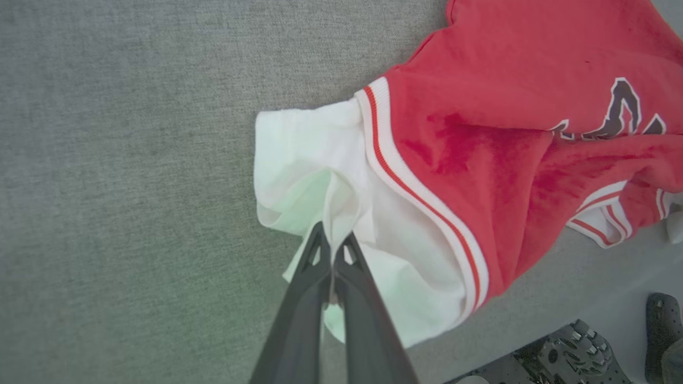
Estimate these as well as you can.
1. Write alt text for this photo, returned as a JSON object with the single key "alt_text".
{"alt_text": "Wrist-camera view of a dark gripper at the white part of a rumpled red garment with striped trim, lying on grey fabric."}
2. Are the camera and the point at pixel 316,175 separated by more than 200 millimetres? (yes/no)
No
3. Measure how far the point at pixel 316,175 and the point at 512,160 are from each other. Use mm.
Approx. 122 millimetres
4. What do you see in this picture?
My dark gripper is at the white part of a crumpled red and white garment with dark lettering, which lies on a grey fabric surface, with dark grey perforated objects that look like shoes at the lower right.
